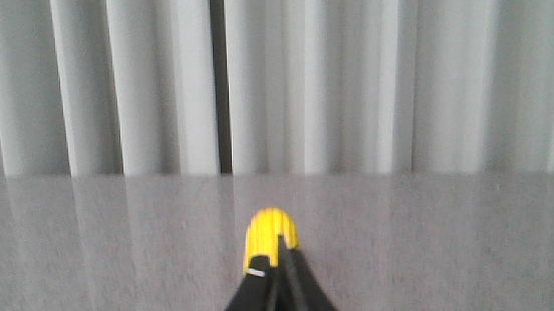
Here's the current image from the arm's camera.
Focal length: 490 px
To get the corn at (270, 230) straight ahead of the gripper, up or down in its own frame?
Down.
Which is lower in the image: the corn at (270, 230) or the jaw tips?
The jaw tips.
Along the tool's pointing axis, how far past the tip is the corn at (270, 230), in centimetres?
29.4 centimetres.
